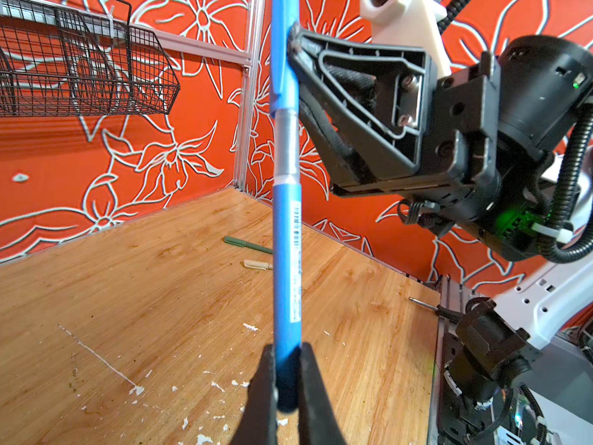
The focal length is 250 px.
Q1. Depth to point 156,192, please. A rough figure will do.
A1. 68cm.

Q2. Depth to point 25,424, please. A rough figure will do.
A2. 28cm.

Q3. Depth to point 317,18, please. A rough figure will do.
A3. 65cm.

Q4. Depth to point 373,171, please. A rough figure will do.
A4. 14cm.

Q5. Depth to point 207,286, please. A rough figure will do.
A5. 50cm.

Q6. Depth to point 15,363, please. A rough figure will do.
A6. 32cm.

